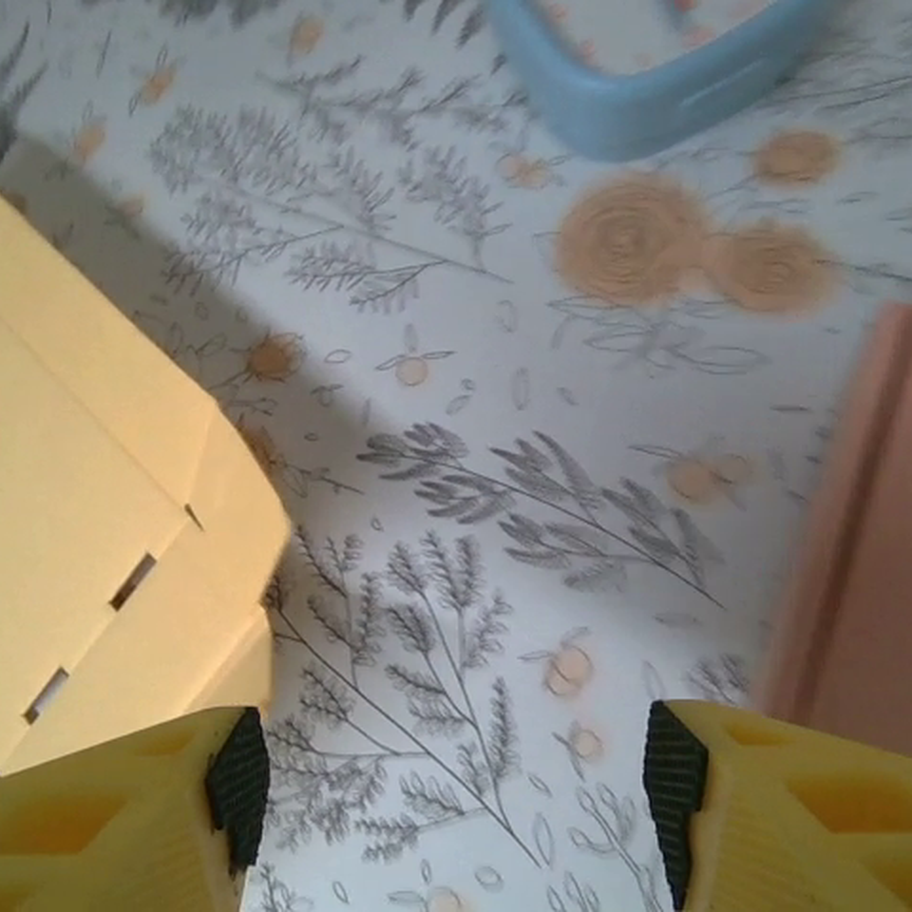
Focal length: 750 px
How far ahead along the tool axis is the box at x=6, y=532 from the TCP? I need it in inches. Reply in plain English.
The forward offset of the box at x=6, y=532 from the gripper's fingertips along the gripper's pointing direction is 5.3 in.
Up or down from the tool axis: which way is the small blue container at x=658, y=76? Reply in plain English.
In the gripper's own frame, the vertical direction toward the small blue container at x=658, y=76 is up.
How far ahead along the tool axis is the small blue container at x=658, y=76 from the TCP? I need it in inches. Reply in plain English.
The forward offset of the small blue container at x=658, y=76 from the gripper's fingertips along the gripper's pointing direction is 6.1 in.
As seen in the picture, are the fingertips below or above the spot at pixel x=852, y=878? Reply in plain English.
The fingertips appear above the spot at pixel x=852, y=878 in the picture.
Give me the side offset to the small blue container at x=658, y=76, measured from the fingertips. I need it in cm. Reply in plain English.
Compared with the fingertips, the small blue container at x=658, y=76 sits off to the side by 5.7 cm right.
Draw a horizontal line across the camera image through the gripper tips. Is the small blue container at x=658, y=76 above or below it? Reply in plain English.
The small blue container at x=658, y=76 appears above the gripper tips in the camera image.
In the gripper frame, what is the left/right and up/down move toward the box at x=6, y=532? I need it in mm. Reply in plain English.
The alignment correction needed for the box at x=6, y=532 in the gripper frame is 142 mm left and 51 mm down.
